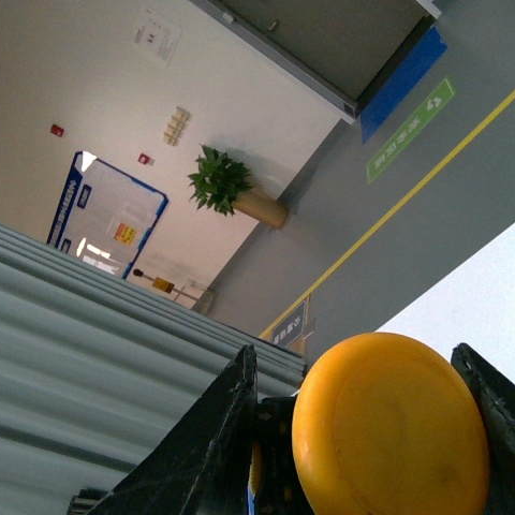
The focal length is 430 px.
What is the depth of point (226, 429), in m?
0.072
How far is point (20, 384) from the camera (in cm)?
150.7
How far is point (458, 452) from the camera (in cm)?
7.7
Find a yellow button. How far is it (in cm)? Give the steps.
Pixel: (390, 437)
Opposite edges: (293, 423), (482, 423)
Apparent size = 482 - 293 = 189 px
Real size ≈ 3.6 cm
Depth = focal length × real size / apparent size = 430 × 3.6 / 189 = 8.2 cm
